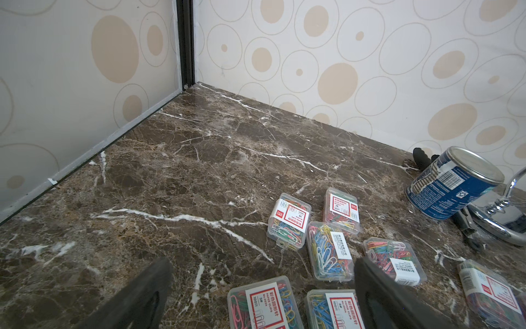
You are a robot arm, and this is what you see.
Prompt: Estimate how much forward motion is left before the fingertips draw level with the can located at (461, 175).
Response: About 209 millimeters.

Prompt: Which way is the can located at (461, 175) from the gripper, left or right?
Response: Right.

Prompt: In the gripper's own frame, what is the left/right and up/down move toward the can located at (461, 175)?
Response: 343 millimeters to the right, 70 millimeters down.

